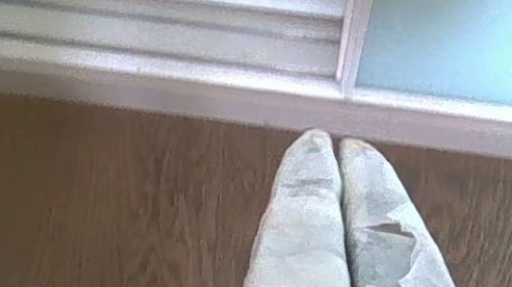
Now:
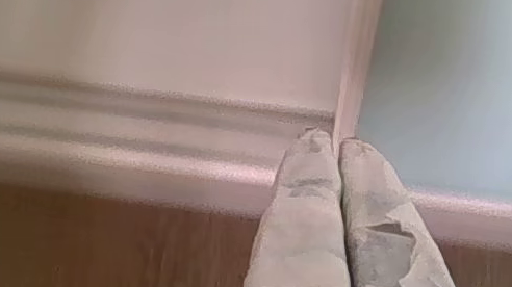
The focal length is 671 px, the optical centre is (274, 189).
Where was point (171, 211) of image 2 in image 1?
[170, 121]
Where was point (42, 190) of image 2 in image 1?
[35, 100]
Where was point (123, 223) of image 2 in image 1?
[121, 133]
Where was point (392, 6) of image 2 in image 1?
out of view
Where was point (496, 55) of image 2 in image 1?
out of view
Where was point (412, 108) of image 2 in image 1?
[428, 6]
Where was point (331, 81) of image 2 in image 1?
out of view
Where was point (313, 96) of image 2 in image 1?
out of view
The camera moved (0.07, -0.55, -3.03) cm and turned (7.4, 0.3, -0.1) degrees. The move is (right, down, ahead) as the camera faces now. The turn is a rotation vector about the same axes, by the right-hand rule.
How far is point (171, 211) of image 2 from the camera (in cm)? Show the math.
Same point in image 1: (170, 121)
Lens distortion: small
With the camera's turn undone = (170, 121) rotated by (-7.4, -0.3, 0.1) degrees = (167, 208)
Parallax in x = 167 − 171 = -4 px, too small to triangulate
Depth ≈ 76.4 cm
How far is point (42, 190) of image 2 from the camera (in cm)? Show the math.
Same point in image 1: (35, 100)
Lens distortion: small
With the camera's turn undone = (35, 100) rotated by (-7.4, -0.3, 0.1) degrees = (33, 187)
Parallax in x = 33 − 42 = -9 px, too small to triangulate
Depth ≈ 77.5 cm
